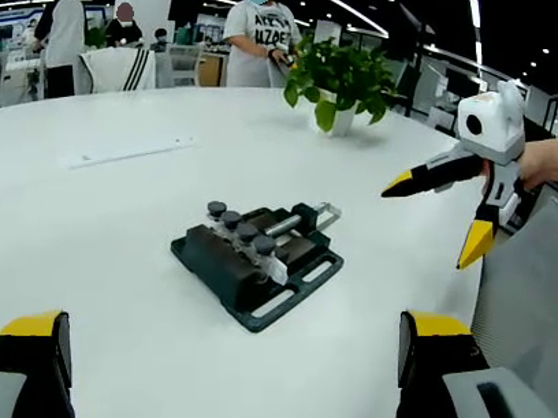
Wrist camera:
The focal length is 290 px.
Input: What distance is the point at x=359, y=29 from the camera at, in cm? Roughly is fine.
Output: The camera is 511cm from the point at x=359, y=29.
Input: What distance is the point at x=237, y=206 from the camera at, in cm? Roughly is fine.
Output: The camera is 40cm from the point at x=237, y=206.
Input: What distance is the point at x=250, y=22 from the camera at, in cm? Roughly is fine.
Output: The camera is 145cm from the point at x=250, y=22.
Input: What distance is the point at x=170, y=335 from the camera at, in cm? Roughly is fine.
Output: The camera is 21cm from the point at x=170, y=335.
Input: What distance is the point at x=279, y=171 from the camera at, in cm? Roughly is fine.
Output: The camera is 54cm from the point at x=279, y=171.
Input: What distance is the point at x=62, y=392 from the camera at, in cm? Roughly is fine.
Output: The camera is 5cm from the point at x=62, y=392.
